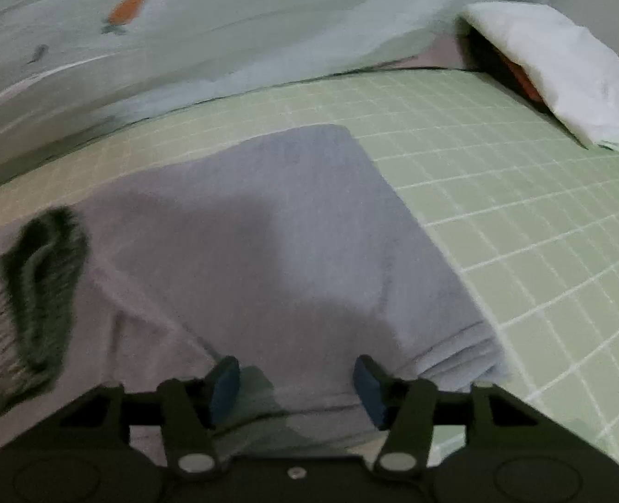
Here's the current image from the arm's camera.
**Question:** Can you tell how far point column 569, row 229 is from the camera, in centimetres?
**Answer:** 23 cm

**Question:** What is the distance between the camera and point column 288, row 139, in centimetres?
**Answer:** 30 cm

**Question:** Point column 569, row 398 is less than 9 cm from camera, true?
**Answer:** No

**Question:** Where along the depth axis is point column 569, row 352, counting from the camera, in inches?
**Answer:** 6 in

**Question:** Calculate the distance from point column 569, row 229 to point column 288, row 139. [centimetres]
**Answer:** 26 cm

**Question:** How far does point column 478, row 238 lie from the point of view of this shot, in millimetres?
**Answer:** 225 mm

